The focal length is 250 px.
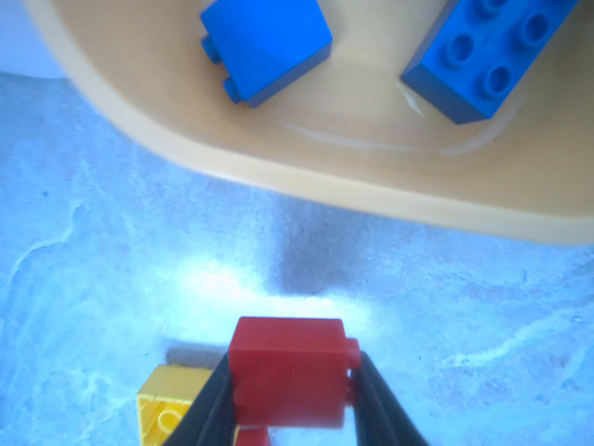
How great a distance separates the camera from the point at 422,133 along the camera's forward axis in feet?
0.359

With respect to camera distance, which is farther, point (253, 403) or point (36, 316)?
point (36, 316)

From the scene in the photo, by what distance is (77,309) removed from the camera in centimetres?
14.1

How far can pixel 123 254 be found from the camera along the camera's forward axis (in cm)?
13.2

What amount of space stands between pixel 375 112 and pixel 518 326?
12.3 centimetres

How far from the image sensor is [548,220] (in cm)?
5.1

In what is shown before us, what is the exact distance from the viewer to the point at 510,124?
0.102 meters

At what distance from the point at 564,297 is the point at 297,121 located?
5.96 inches

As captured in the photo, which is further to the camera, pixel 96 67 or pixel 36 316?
pixel 36 316

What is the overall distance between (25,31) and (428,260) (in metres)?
0.204

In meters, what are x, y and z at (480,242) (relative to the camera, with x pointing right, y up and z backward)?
(0.087, -0.009, -0.119)

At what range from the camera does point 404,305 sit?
128 mm

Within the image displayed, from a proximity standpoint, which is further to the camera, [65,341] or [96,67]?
[65,341]

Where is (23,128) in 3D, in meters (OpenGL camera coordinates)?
(-0.132, 0.043, -0.120)

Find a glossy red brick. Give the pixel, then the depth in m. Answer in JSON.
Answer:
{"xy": [287, 371], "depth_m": 0.080}

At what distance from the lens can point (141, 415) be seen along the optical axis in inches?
4.88

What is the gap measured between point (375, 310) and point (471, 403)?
0.076 m

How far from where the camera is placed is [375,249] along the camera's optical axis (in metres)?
0.123

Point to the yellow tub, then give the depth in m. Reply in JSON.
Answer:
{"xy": [343, 193], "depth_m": 0.052}
